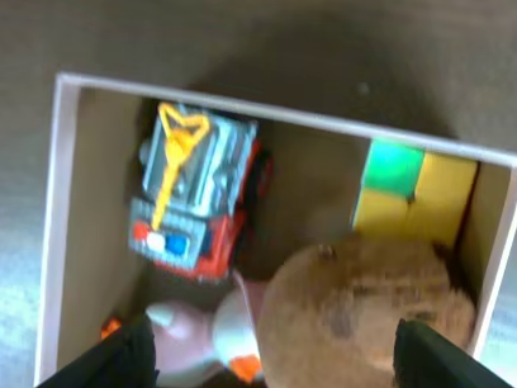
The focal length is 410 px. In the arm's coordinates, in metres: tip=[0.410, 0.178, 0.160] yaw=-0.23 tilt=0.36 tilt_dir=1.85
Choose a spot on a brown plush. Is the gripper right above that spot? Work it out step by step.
Brown plush: pixel (355, 284)
Where the gripper would land: (329, 214)
Gap right in the image ≈ 0.017 m
Gap up in the image ≈ -0.011 m
Image right, in the arm's axes = (cos(yaw), sin(yaw)) = (cos(-0.23), sin(-0.23)) = (0.974, -0.228)
Image up, in the arm's axes = (-sin(yaw), cos(yaw)) = (0.228, 0.974)
Move = gap right · image right + gap up · image up = 0.017 · (0.974, -0.228) + (-0.011) · (0.228, 0.974) = (0.014, -0.015) m
New position = tip + move = (0.410, 0.178) + (0.014, -0.015) = (0.424, 0.163) m
Length of the move = √(0.014² + (-0.015)²) = 0.021 m
Lined up (within 0.02 m)? 0.021 ≥ 0.02, so no
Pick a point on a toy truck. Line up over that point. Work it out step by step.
Toy truck: pixel (205, 161)
Where the gripper would land: (329, 214)
Gap right in the image ≈ -0.054 m
Gap up in the image ≈ 0.035 m
Image right, in the arm's axes = (cos(yaw), sin(yaw)) = (cos(-0.23), sin(-0.23)) = (0.974, -0.228)
Image up, in the arm's axes = (-sin(yaw), cos(yaw)) = (0.228, 0.974)
Move = gap right · image right + gap up · image up = -0.054 · (0.974, -0.228) + 0.035 · (0.228, 0.974) = (-0.045, 0.046) m
New position = tip + move = (0.410, 0.178) + (-0.045, 0.046) = (0.365, 0.224) m
Length of the move = √((-0.045)² + 0.046²) = 0.064 m
Lined up before the move (within 0.02 m)? 0.064 ≥ 0.02, so no
